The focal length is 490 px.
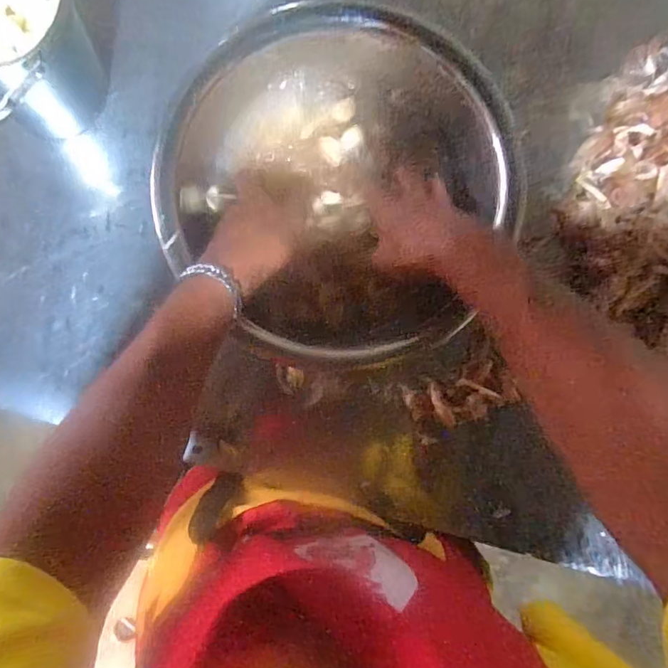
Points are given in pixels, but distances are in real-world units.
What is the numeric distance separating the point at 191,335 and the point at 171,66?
339 millimetres

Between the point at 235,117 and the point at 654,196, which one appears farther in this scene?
the point at 654,196

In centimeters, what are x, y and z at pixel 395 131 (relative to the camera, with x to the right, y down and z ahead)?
(5.2, -18.8, 49.4)

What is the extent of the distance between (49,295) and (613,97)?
1.958 feet

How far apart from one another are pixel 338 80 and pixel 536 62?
21.0 centimetres

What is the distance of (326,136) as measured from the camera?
48.6 centimetres

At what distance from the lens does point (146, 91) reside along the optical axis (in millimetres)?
492

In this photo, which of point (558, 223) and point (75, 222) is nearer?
point (75, 222)

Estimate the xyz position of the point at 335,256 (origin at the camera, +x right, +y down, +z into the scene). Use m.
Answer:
(-0.003, -0.069, 0.465)

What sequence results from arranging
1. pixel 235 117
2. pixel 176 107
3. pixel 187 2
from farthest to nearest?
pixel 187 2, pixel 235 117, pixel 176 107

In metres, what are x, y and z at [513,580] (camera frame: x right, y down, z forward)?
(0.458, 0.652, 1.301)

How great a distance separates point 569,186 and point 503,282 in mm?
117

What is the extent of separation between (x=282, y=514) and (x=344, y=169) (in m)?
0.320

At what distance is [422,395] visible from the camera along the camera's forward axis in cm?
50.6

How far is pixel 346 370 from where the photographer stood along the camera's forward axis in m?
0.494

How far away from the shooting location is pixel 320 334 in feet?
1.576

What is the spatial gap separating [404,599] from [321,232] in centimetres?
31.1

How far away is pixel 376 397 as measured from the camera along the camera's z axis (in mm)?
501

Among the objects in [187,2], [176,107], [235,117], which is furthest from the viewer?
[187,2]

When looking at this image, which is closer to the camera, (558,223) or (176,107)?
(176,107)

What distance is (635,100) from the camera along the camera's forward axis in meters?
0.542

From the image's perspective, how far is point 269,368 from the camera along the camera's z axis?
1.609 ft

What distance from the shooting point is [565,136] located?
21.47 inches
